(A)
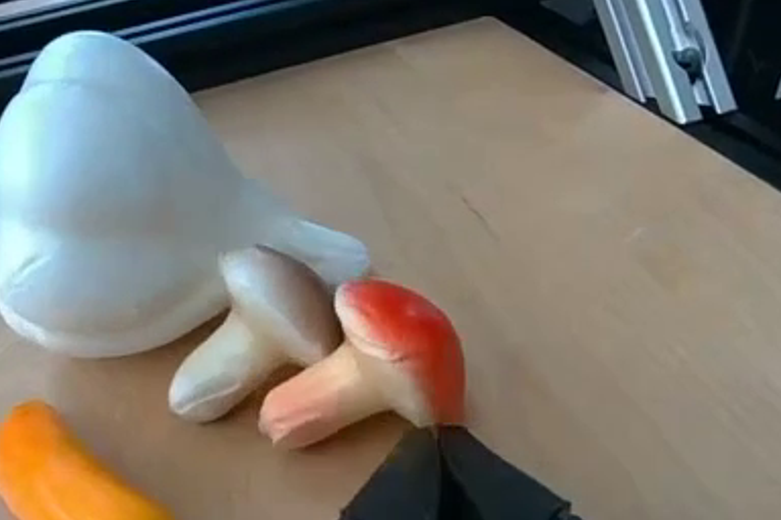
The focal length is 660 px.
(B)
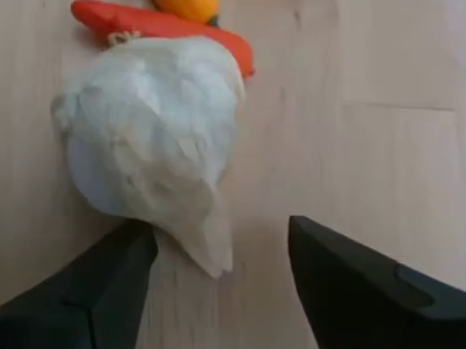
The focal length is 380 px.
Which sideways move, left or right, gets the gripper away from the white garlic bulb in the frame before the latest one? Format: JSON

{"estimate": "right"}

